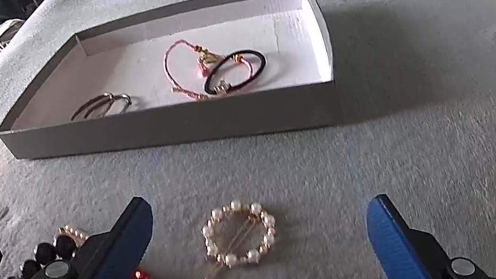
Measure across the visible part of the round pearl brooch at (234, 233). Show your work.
Actual size ≈ 3.9 cm
Edges: (203, 239), (275, 226)
Size in the image = √((275 − 203)² + (239 − 226)²) = 73 px
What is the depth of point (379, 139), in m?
0.202
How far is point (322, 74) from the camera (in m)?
0.255
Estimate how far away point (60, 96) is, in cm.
32.6
